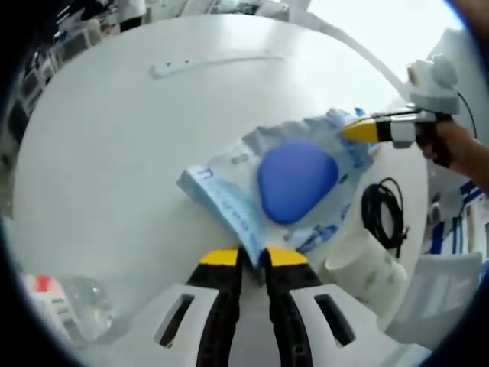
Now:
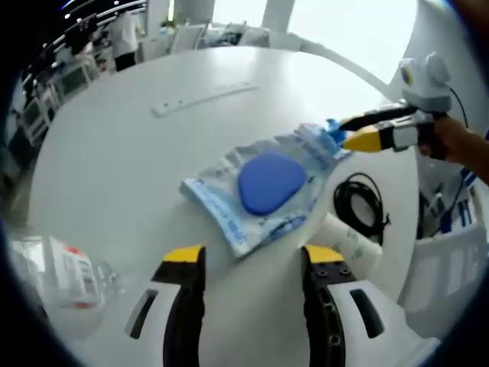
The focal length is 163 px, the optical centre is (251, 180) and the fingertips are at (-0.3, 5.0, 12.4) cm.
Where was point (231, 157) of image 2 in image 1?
[250, 141]
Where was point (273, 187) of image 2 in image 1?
[301, 186]
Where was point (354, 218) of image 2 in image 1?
[381, 230]
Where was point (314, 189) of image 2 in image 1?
[346, 192]
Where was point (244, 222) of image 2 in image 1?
[265, 234]
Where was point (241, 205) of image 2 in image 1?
[261, 208]
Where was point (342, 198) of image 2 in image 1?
[369, 204]
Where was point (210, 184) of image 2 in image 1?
[222, 177]
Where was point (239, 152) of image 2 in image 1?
[261, 135]
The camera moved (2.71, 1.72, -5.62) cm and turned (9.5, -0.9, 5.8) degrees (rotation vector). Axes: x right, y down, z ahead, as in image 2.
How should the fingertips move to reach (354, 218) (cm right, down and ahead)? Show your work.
Same point in image 1: (381, 230)
Lens distortion: too large to triangulate
Depth by eye ≈ 19.6 cm
Right of the camera ≈ 14.9 cm
Down from the camera ≈ 5.5 cm
From the fingertips = (right, down, depth) − fingertips = (14.9, 5.5, 19.6) − (-0.3, 5.0, 12.4) = (15.2, 0.5, 7.2) cm
Between the fingers? no
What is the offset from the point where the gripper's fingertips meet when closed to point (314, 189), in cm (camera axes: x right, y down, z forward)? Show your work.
Same point in image 1: (346, 192)
Lens distortion: too large to triangulate
Depth by eye ≈ 22.0 cm
Right of the camera ≈ 8.9 cm
Down from the camera ≈ 1.4 cm
From the fingertips = (right, down, depth) − fingertips = (8.9, 1.4, 22.0) − (-0.3, 5.0, 12.4) = (9.2, -3.6, 9.6) cm
Between the fingers? no
